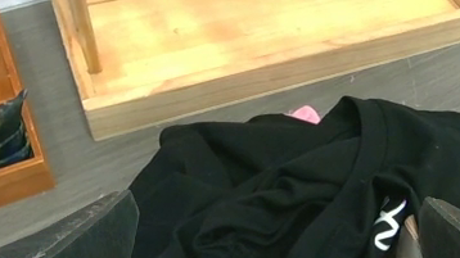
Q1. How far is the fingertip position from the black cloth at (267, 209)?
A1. About 159 mm straight-line.

